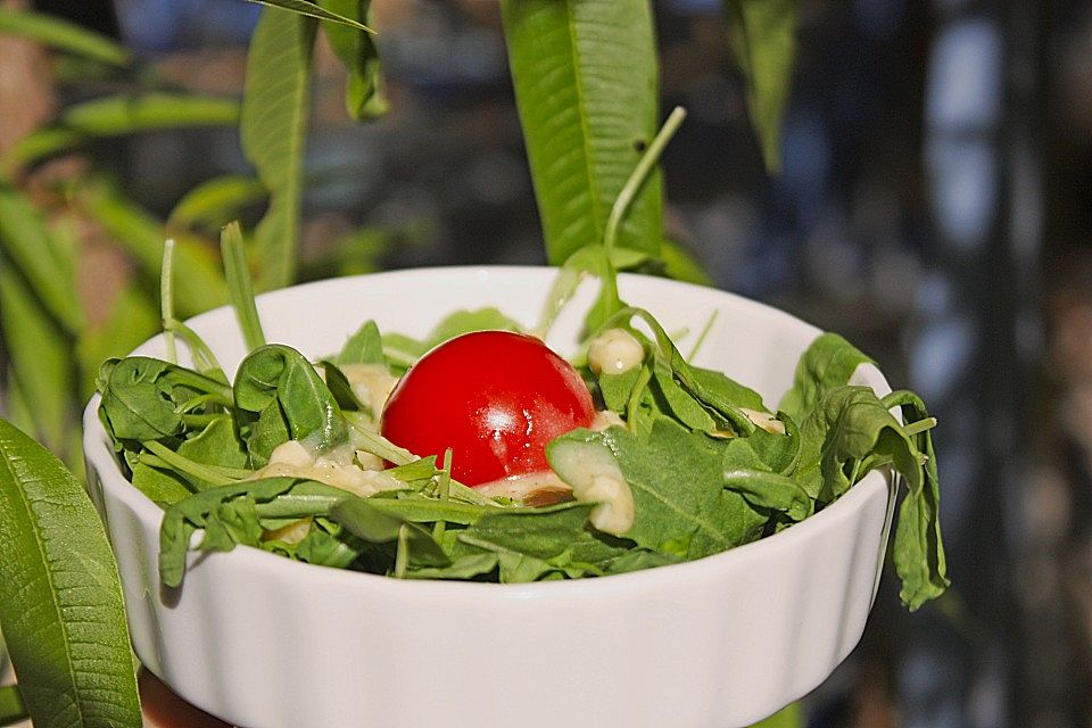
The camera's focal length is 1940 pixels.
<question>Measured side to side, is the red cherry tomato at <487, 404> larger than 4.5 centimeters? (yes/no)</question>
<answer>no</answer>
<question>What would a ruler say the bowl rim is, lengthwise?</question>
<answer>10.5 centimeters</answer>
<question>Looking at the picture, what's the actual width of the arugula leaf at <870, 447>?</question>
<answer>1.8 centimeters</answer>
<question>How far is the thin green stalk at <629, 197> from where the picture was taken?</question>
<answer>34.1 centimeters</answer>
